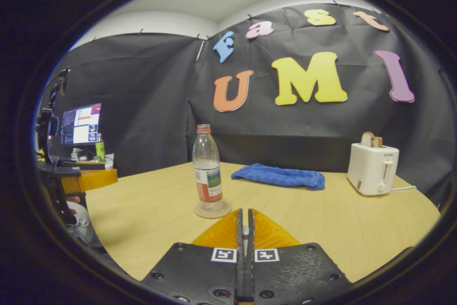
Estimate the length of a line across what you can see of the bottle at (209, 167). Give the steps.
True size ~ 5.2 cm
Endpoints: (194, 169), (219, 167)
Size in pixels = sqrt((219 - 194)**2 + (169 - 167)**2) = 25 px
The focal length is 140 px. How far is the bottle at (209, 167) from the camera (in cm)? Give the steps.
Distance from the camera = focal length * true size / size in pixels = 140 * 5.2 / 25 = 29.1 cm
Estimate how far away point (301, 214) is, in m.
0.284
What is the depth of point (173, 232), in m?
0.206
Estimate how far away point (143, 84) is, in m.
0.833
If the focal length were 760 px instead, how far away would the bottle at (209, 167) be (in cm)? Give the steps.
Distance from the camera = focal length * true size / size in pixels = 760 * 5.2 / 25 = 158.1 cm
